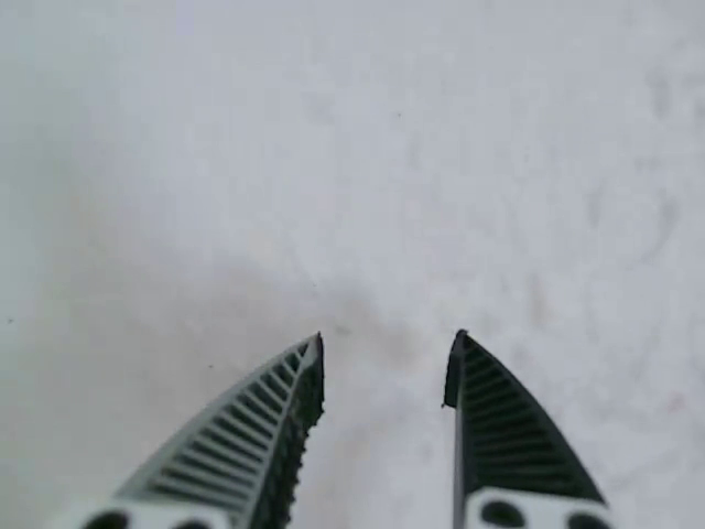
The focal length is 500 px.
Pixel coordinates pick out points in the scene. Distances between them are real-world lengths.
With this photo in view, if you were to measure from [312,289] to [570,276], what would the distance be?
0.259 feet

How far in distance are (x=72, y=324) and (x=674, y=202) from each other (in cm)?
19.1

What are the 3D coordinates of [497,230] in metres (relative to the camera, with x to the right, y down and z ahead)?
(0.049, -0.008, 0.155)

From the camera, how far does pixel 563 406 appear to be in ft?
0.490

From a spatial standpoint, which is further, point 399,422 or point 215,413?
point 399,422

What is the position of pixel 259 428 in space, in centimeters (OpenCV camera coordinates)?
(-1.6, 3.2, 9.6)

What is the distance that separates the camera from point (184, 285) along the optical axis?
156 millimetres

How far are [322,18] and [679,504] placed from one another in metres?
0.181

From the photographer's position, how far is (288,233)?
0.156m

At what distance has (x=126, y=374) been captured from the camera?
154 mm

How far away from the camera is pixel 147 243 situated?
15.6 centimetres

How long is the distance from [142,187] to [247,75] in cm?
4.8

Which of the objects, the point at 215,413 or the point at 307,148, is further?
the point at 307,148

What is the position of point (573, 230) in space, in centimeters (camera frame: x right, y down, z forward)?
(7.2, -0.8, 15.5)

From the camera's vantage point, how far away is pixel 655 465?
0.147 meters

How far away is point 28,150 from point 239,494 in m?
0.135

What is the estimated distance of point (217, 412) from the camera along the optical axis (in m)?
0.098

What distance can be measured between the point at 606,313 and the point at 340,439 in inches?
3.48

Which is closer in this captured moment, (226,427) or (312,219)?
(226,427)

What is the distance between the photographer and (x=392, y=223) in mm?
156

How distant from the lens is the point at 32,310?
0.512 ft
